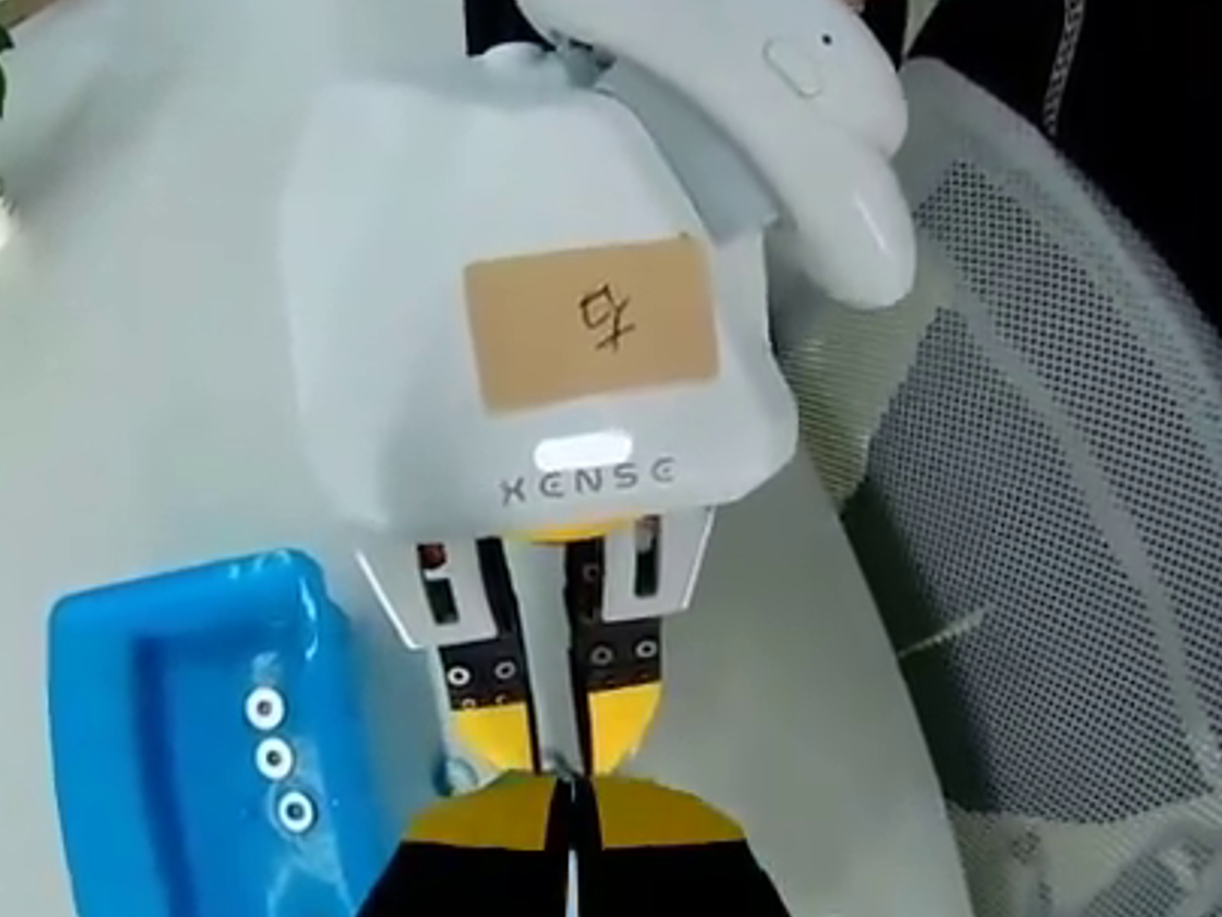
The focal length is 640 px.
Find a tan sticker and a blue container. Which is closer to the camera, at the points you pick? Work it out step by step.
Tan sticker: at (600, 319), depth ≈ 6.5 cm
Blue container: at (210, 836), depth ≈ 19.6 cm
Compare the depths: 6.5 < 19.6
Answer: tan sticker
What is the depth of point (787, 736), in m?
0.223
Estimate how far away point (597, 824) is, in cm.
9.1
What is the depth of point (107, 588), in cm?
18.8
